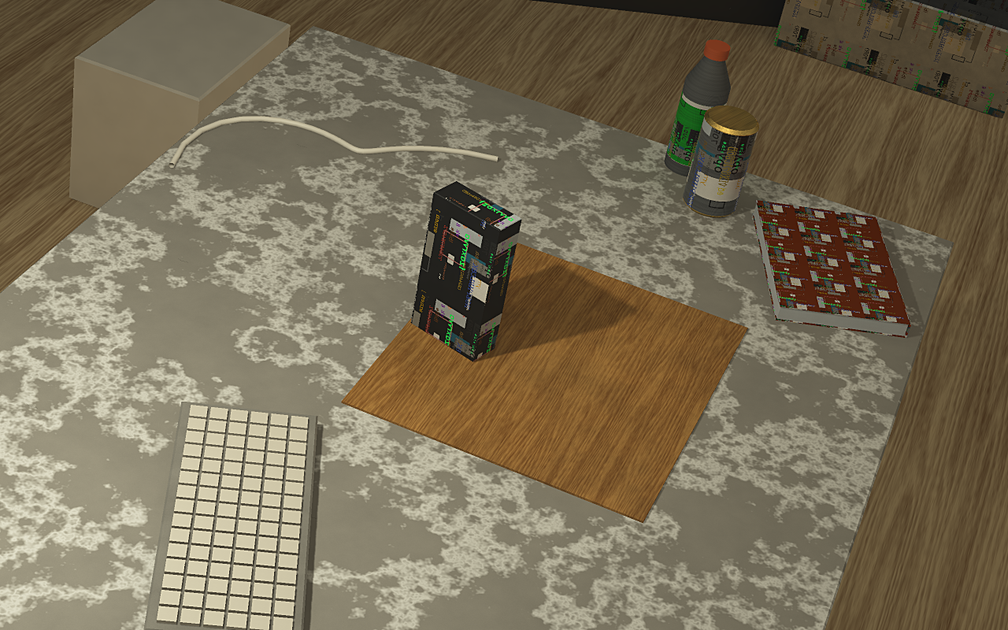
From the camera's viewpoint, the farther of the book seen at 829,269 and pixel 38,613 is the book seen at 829,269.
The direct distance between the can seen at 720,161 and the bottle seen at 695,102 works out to 0.10 metres.
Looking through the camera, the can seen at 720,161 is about 2.16 metres away.
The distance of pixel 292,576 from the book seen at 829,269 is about 0.83 metres.
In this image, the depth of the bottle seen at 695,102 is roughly 2.22 metres.
